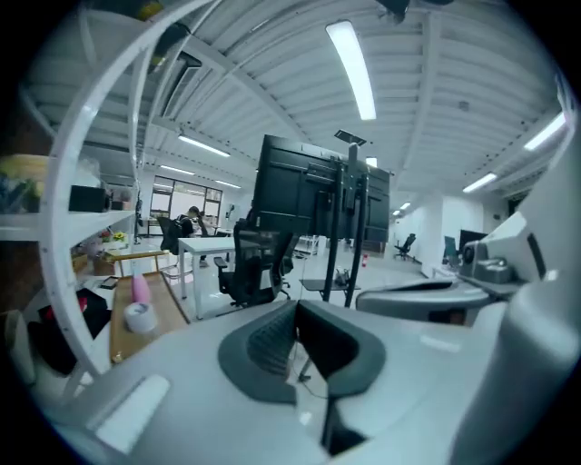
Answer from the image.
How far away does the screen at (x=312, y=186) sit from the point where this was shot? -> 91.8 centimetres
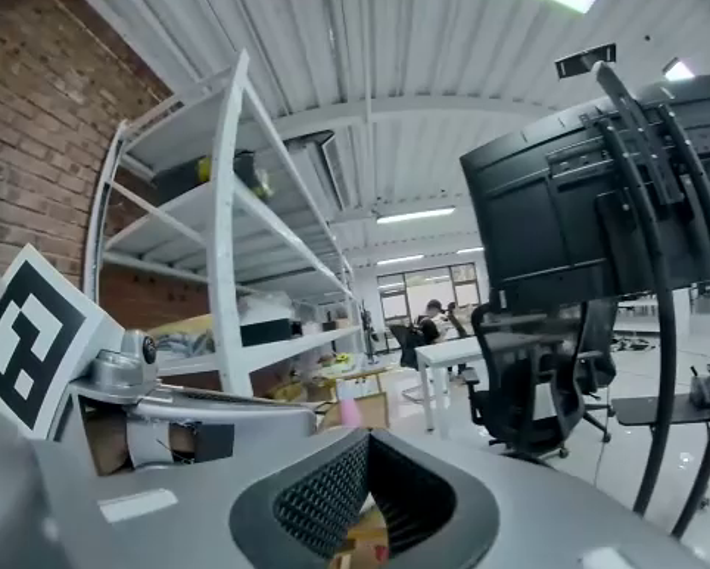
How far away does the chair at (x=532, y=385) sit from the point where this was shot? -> 67.7 centimetres
